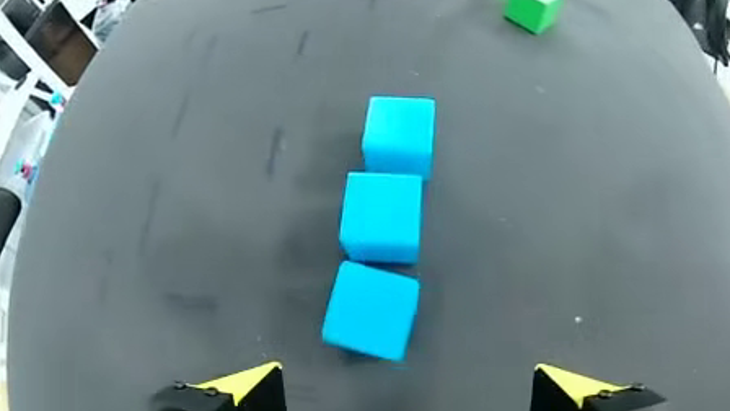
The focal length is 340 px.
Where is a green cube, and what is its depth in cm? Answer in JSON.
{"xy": [533, 4], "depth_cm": 18.2}
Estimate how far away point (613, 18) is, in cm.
21.9
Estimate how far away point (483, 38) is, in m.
0.20
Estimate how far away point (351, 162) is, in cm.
17.3
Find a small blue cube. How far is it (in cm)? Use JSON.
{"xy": [382, 216], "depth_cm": 13.3}
